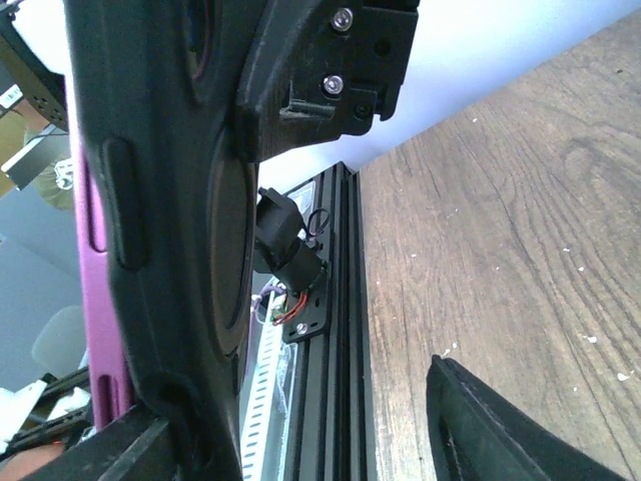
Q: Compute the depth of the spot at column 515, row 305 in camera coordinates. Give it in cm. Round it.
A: The depth is 36cm.
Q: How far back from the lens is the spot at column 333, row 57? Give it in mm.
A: Looks like 138mm.
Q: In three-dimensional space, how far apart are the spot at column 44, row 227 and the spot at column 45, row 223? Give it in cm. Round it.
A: Around 4cm.
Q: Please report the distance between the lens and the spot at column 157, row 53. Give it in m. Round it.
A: Approximately 0.05m.
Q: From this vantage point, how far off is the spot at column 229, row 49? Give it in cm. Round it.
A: It's about 7cm away.
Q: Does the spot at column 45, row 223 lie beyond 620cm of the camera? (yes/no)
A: No
